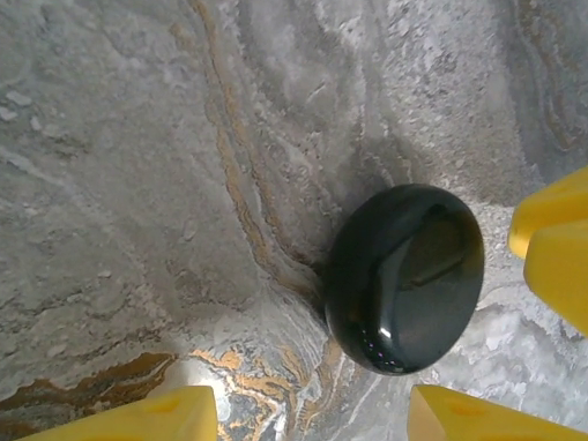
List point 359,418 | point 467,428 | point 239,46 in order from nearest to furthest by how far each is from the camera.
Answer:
point 467,428 → point 239,46 → point 359,418

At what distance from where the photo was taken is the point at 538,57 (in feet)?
0.507

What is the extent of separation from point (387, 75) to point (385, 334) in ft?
0.208

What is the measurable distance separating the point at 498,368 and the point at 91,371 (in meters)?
0.159

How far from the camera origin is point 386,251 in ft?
0.326

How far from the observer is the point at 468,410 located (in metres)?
0.075

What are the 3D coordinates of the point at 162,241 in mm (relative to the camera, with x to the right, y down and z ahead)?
(-25, 4, 87)

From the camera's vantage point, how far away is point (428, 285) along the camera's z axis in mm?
107

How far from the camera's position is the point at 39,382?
79 mm

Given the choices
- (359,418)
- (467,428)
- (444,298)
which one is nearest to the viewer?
(467,428)

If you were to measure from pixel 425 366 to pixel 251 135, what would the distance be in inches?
2.89

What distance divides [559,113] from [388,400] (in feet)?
0.408

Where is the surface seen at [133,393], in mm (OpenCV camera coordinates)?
(-32, 34, 89)

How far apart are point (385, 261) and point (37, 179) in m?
0.068

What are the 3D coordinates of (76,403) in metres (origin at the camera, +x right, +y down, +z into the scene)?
(-0.040, 0.034, 0.083)

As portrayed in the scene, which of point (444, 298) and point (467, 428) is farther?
point (444, 298)

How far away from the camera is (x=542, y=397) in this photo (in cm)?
21.5

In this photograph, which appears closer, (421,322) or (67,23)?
(67,23)

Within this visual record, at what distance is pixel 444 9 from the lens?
0.400 ft

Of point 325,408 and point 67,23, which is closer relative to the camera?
point 67,23

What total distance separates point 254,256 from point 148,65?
4.4 centimetres

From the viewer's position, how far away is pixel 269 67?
9.4cm

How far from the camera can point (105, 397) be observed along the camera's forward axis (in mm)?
86
